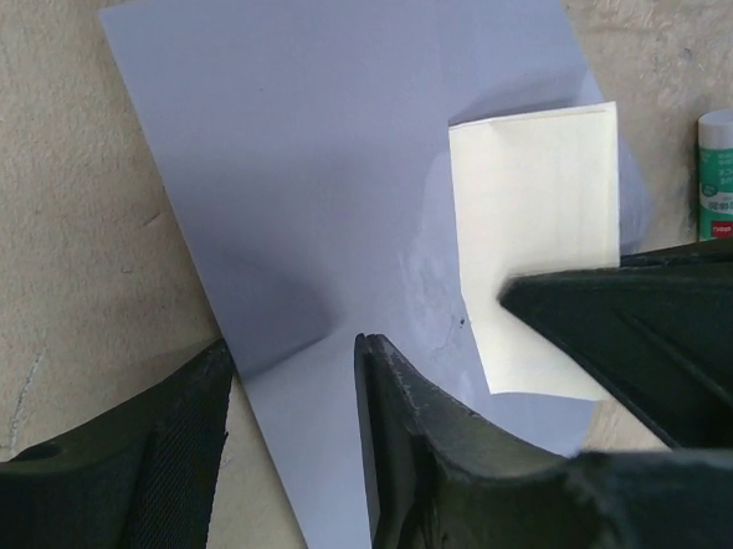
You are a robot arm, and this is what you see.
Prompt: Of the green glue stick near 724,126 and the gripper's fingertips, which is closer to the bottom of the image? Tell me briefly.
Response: The gripper's fingertips are closer to the bottom edge than the green glue stick near 724,126.

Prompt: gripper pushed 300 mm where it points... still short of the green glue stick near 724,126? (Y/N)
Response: N

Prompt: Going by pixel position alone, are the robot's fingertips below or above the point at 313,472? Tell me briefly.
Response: In the 2D image, the robot's fingertips are above the point at 313,472.

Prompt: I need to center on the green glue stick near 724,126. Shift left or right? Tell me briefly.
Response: Right, I think.

